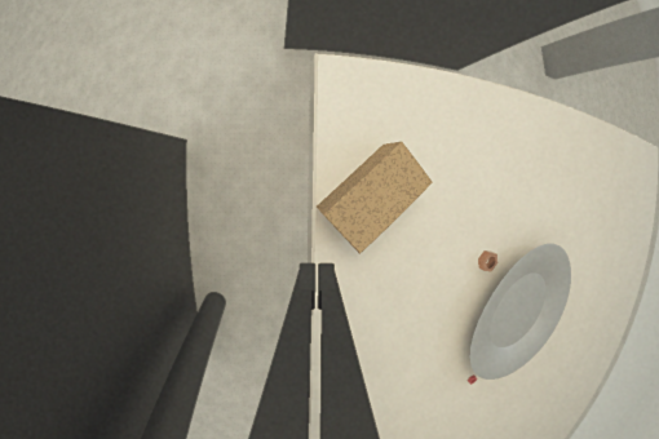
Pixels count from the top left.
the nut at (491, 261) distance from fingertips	17.6 cm
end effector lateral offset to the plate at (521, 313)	right by 21.4 cm
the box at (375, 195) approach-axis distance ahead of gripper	5.0 cm
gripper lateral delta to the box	right by 3.2 cm
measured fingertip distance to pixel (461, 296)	16.5 cm
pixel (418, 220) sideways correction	right by 7.3 cm
